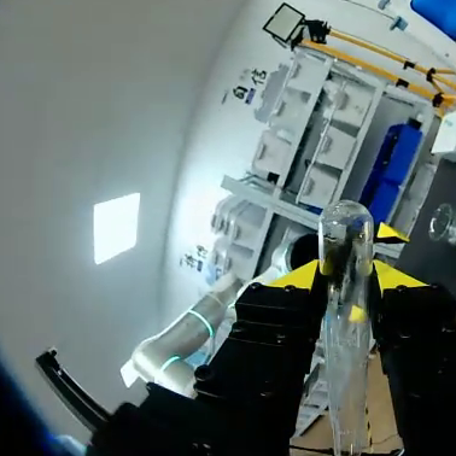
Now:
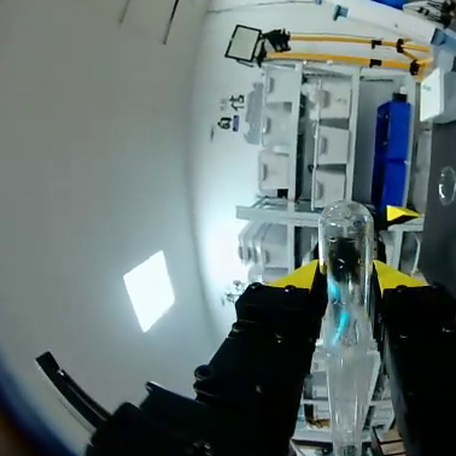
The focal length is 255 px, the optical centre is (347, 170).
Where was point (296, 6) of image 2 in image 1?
[345, 4]
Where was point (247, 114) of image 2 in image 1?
[265, 90]
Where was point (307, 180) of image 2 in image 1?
[300, 173]
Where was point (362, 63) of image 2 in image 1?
[389, 79]
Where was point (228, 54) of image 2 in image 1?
[266, 28]
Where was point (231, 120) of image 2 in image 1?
[247, 91]
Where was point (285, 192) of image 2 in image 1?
[275, 177]
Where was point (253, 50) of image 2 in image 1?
[291, 32]
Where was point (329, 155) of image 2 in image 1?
[330, 156]
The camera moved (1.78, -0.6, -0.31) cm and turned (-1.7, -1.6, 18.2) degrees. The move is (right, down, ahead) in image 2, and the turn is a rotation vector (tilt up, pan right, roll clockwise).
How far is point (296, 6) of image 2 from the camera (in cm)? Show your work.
Same point in image 1: (345, 4)
Lens distortion: too large to triangulate
Estimated depth ≈ 216.1 cm
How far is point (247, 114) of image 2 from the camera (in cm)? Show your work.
Same point in image 1: (265, 90)
Lens distortion: too large to triangulate
Estimated depth ≈ 227.6 cm
